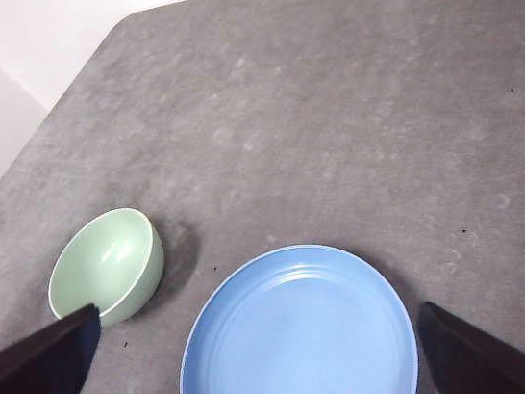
Suppose the image is cut down the middle and the two halves trade places. Would the green bowl located at (x=109, y=267) then sit in the left-hand half?
Answer:
no
If the green bowl located at (x=109, y=267) were pushed sideways toward the image's nearest edge, would it go right or left?
Answer:
left
